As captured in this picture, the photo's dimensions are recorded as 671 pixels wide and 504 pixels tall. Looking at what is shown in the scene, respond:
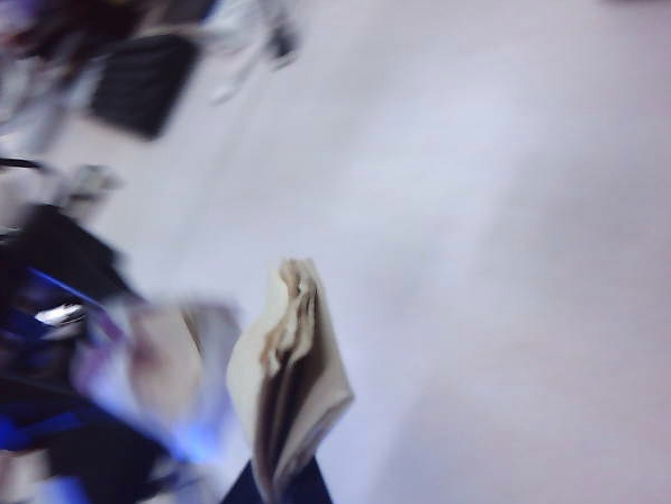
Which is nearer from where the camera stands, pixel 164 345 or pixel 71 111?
pixel 164 345

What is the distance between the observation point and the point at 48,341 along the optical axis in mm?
238

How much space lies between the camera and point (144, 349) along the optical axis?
169 mm

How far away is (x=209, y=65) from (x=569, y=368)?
0.566 metres

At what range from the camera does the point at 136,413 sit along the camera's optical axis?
0.552 ft

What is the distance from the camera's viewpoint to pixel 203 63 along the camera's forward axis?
2.120 ft

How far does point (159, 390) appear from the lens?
170 millimetres

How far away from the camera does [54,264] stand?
22.5 centimetres

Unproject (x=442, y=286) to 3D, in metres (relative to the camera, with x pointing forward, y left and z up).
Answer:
(0.263, -0.055, -0.018)

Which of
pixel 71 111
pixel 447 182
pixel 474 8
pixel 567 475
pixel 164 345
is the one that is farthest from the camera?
pixel 71 111

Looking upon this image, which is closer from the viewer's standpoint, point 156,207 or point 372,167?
point 372,167

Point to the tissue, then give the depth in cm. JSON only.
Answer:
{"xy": [287, 390], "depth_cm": 8.9}

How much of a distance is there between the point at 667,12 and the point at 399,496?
251 mm

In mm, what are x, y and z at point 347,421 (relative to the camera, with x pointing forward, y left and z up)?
(274, -7, -90)

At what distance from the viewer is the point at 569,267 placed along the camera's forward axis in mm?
220

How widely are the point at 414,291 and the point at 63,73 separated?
1.124 metres

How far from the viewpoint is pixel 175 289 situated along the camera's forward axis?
47.0 centimetres

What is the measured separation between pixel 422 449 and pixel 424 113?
0.197 m
